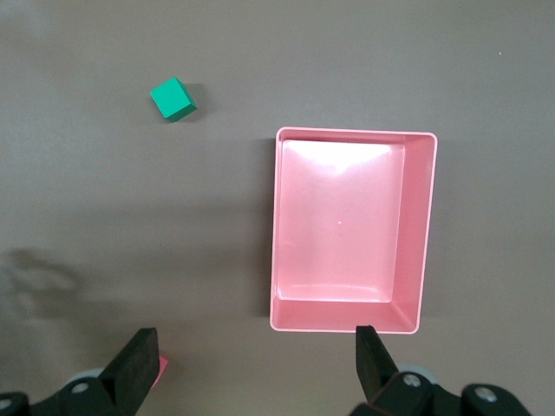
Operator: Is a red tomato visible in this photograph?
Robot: No, there is no red tomato visible in the photograph.
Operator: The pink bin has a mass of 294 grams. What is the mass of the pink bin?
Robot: The mass of the pink bin is 294 grams.
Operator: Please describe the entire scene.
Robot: An empty pink rectangular bin rests on a plain grey surface, with a small green cube lying to its upper left. Two black gripper fingers extend into view from the bottom edge, and a small bright pink piece shows beside the left one. Soft shadows fall across the surface.
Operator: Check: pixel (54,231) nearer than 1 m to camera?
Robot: Yes.
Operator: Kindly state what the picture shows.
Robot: The picture shows a green cube and an empty pink bin on a grey surface, with the black fingers of a gripper at the bottom edge.
